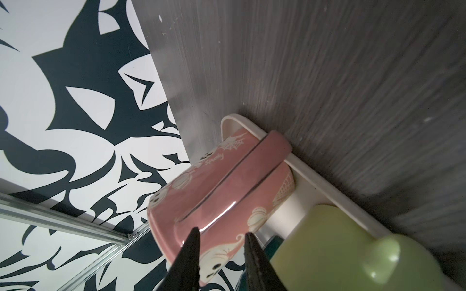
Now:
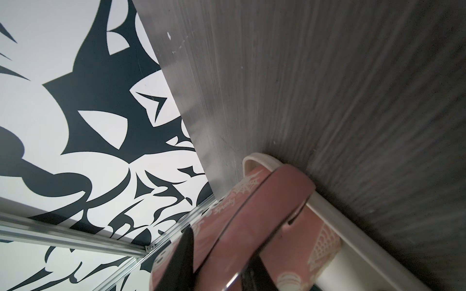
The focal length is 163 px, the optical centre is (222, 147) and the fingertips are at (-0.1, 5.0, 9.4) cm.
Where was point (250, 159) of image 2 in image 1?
[227, 118]
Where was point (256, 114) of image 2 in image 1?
[231, 82]
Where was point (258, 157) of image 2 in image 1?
[235, 116]
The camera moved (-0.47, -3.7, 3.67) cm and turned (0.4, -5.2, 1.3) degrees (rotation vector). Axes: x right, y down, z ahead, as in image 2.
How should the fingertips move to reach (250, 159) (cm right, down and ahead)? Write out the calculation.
Match in image 1: (227, 118)
Lens distortion: small, but non-square pixels can throw off triangulation
Depth by eye ≈ 14.0 cm
Right of the camera = (x − centre x) × depth ÷ focal length = (250 − 222) × 14.0 ÷ 163 = 2.4 cm
Down from the camera = (y − centre y) × depth ÷ focal length = (159 − 147) × 14.0 ÷ 163 = 1.0 cm
From the fingertips = (right, down, depth) − fingertips = (2.4, 1.0, 14.0) − (-0.1, 5.0, 9.4) = (2.5, -4.0, 4.6) cm
Between the fingers? no
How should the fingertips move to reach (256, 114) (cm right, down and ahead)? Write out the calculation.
Match in image 1: (231, 82)
Lens distortion: small, but non-square pixels can throw off triangulation
Depth by eye ≈ 12.3 cm
Right of the camera ≈ 2.6 cm
Down from the camera ≈ -2.3 cm
From the fingertips = (right, down, depth) − fingertips = (2.6, -2.3, 12.3) − (-0.1, 5.0, 9.4) = (2.7, -7.3, 2.9) cm
Between the fingers? no
